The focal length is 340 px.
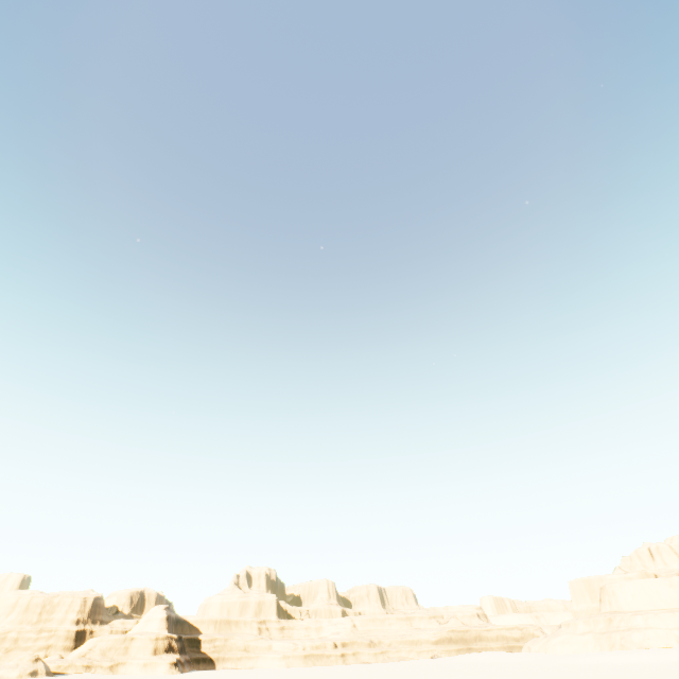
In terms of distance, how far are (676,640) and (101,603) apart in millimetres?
107270

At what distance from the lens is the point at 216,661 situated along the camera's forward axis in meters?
66.5

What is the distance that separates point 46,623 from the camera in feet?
224

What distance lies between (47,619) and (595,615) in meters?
105

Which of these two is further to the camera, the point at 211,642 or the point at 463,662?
the point at 211,642

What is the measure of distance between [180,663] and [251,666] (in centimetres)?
1690

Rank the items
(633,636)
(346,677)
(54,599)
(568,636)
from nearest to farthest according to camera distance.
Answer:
(346,677) → (633,636) → (568,636) → (54,599)

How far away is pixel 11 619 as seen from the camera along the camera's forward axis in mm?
67625

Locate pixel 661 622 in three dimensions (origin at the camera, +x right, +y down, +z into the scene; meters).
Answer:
(49.76, 43.70, 52.47)

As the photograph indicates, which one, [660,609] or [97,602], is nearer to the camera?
[660,609]

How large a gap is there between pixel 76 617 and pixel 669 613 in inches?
4285

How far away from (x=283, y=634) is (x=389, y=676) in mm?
56566

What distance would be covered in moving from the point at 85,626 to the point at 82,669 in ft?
94.7

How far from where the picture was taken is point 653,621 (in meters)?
52.9

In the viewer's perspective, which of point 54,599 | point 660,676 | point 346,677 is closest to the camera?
point 660,676

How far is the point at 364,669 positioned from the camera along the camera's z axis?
49812 millimetres

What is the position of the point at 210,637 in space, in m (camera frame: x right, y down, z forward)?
(-26.82, 61.91, 70.62)

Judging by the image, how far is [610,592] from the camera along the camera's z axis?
61094 millimetres

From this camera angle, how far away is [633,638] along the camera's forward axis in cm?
5100

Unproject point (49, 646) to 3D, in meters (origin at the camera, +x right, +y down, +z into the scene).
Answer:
(-55.50, 58.75, 64.94)

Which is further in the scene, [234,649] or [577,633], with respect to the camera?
[234,649]

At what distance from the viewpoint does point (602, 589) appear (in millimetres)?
62875

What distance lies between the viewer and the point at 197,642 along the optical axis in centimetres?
6875
